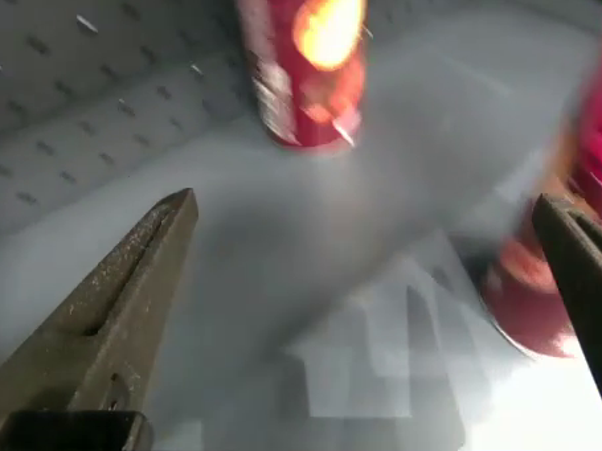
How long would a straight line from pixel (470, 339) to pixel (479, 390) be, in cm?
Around 2.3 cm.
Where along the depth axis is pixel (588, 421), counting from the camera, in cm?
I'd say 16.2 cm.
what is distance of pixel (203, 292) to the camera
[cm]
It's about 21.7 cm away.
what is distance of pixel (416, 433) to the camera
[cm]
Roughly 16.7 cm from the viewpoint.
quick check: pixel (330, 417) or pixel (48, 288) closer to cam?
That would be pixel (330, 417).
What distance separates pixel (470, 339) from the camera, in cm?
The depth is 18.7 cm.
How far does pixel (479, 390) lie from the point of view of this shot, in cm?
Looks like 17.4 cm.
